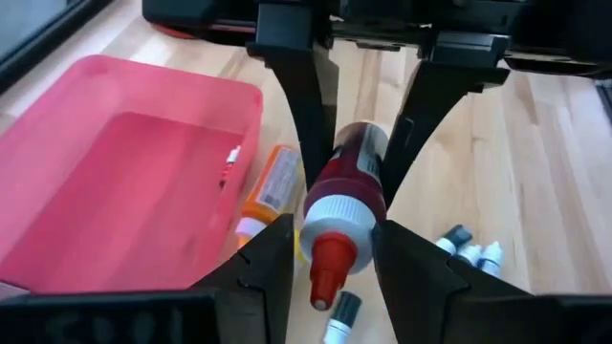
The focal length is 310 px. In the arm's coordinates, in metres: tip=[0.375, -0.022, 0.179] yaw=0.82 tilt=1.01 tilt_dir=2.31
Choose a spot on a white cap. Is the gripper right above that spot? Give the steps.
White cap: pixel (337, 215)
Going straight down, the gripper lands at: (337, 228)
Gap right in the image ≈ -0.002 m
Gap up in the image ≈ 0.001 m
Image right, in the arm's axes = (cos(yaw), sin(yaw)) = (cos(0.82), sin(0.82)) = (0.682, 0.731)
Image up, in the arm's axes = (-sin(yaw), cos(yaw)) = (-0.731, 0.682)
Move = gap right × image right + gap up × image up = -0.002 × (0.682, 0.731) + 0.001 × (-0.731, 0.682) = (-0.002, -0.001) m
Target = tip + move = (0.375, -0.022) + (-0.002, -0.001) = (0.373, -0.023) m
Length of the move = √((-0.002)² + (-0.001)²) = 0.002 m
Lined up (within 0.02 m)? 0.002 < 0.02, so yes
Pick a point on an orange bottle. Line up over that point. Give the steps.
Orange bottle: pixel (273, 186)
Going straight down, the gripper lands at: (337, 228)
Gap right in the image ≈ -0.028 m
Gap up in the image ≈ 0.106 m
Image right, in the arm's axes = (cos(yaw), sin(yaw)) = (cos(0.82), sin(0.82)) = (0.682, 0.731)
Image up, in the arm's axes = (-sin(yaw), cos(yaw)) = (-0.731, 0.682)
Move = gap right × image right + gap up × image up = -0.028 × (0.682, 0.731) + 0.106 × (-0.731, 0.682) = (-0.097, 0.052) m
Target = tip + move = (0.375, -0.022) + (-0.097, 0.052) = (0.278, 0.030) m
Length of the move = √((-0.097)² + 0.052²) = 0.110 m
Lined up to begin with (within 0.02 m)? 0.110 ≥ 0.02, so no
